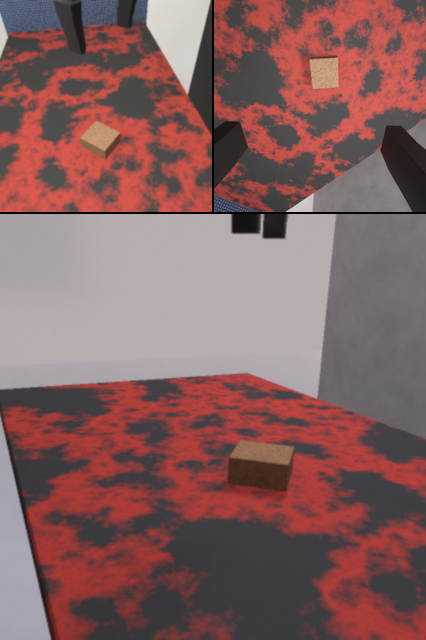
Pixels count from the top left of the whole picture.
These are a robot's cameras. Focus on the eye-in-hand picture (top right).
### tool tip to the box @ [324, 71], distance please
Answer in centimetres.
About 21.4cm.

